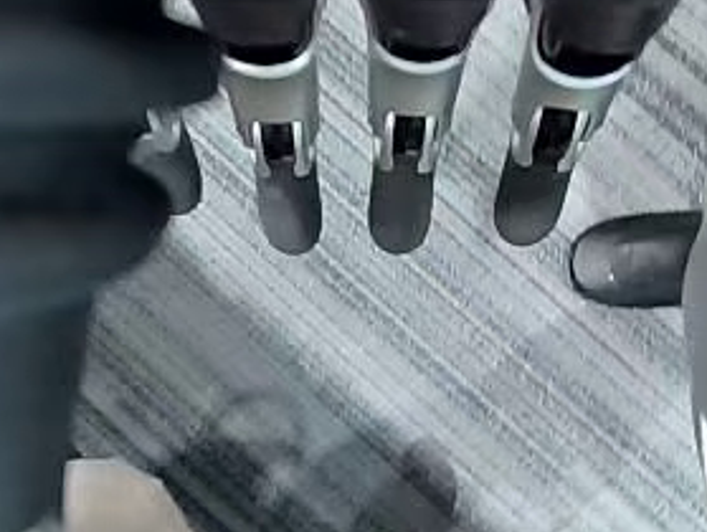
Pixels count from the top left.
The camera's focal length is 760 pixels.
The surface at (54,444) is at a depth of 6.0 cm.
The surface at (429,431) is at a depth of 61.4 cm.
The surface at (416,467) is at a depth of 61.3 cm.
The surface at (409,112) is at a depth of 15.7 cm.
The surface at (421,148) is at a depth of 17.1 cm.
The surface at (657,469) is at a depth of 60.2 cm.
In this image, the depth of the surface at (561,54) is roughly 12.4 cm.
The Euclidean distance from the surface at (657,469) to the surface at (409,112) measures 54.0 cm.
